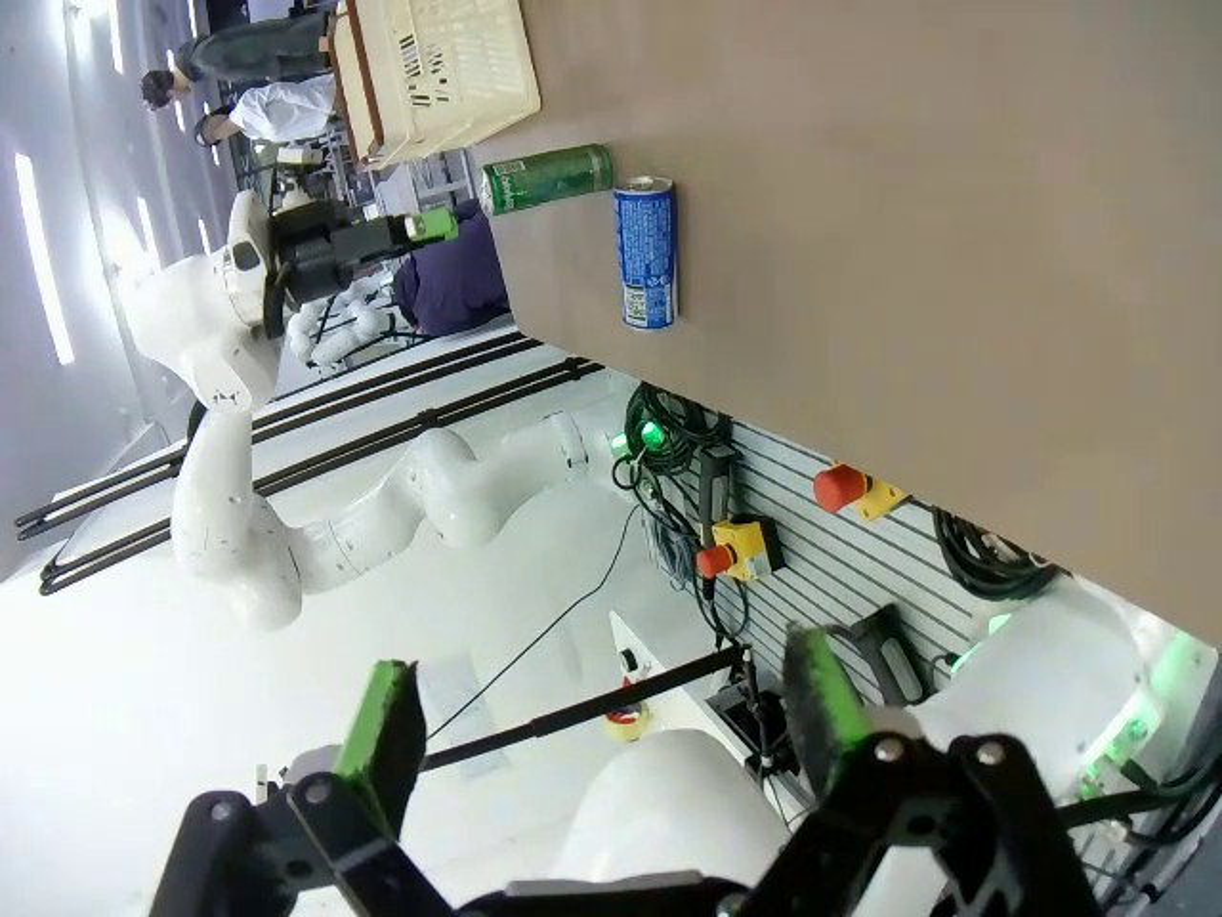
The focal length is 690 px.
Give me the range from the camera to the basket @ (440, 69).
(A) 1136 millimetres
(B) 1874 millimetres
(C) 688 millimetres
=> C
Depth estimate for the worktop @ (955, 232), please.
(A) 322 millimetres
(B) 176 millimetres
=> A
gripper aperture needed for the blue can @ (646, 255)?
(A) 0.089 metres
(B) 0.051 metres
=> B
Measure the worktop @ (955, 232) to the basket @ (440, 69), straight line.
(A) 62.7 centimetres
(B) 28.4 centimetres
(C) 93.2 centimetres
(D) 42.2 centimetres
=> A
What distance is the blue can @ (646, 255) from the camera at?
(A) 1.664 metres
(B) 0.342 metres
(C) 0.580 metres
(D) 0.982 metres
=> C
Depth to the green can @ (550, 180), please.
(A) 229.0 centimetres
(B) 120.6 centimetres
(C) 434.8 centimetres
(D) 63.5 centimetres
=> D
